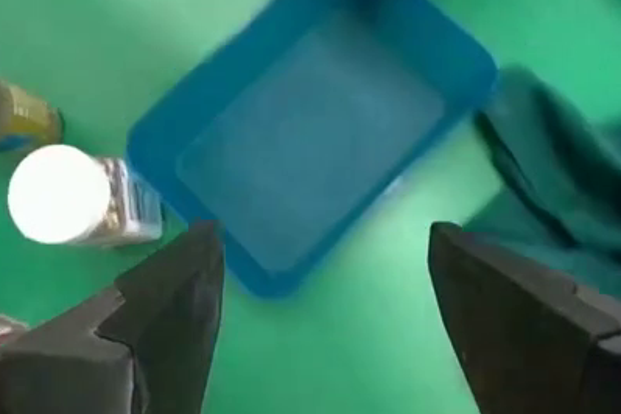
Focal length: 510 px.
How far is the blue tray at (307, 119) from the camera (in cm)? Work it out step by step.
Actual size ≈ 13.5 cm
Opposite edges: (235, 36), (385, 188)
Size in the image = √((385 − 235)² + (188 − 36)²) = 214 px
Depth = focal length × actual size ÷ size in the image = 510 × 13.5 ÷ 214 = 32.2 cm
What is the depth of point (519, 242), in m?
0.300
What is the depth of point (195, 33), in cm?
36.2
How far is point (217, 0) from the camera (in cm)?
36.6
